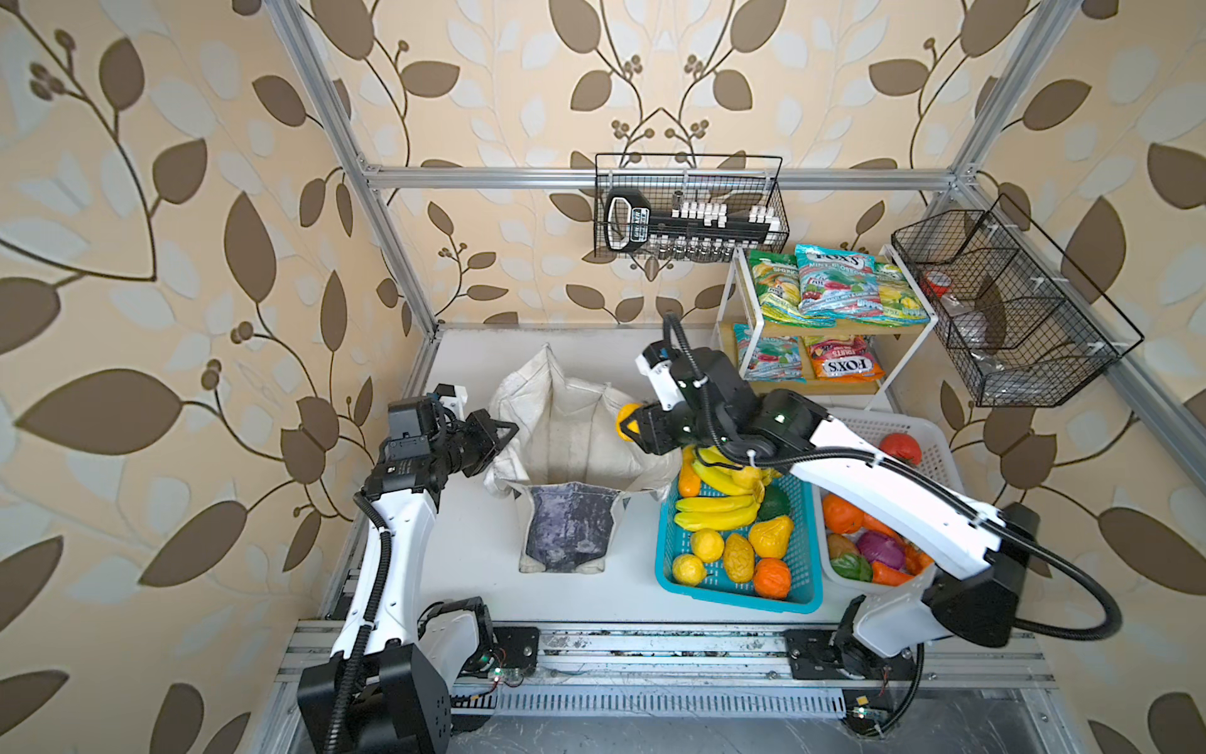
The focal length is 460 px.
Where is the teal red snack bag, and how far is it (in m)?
(834, 284), 0.757 m
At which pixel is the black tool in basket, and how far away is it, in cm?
(629, 221), 85.1 cm
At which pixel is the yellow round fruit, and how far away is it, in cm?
(688, 570), 79.0 cm
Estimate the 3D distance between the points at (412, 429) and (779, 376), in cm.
64.5
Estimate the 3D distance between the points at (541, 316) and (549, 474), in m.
0.462
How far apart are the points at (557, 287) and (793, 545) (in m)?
0.782
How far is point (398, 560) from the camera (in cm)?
46.7
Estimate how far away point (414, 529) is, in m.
0.500
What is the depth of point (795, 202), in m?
0.995
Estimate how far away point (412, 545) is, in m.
0.487
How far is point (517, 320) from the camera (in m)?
1.254
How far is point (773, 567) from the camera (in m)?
0.780
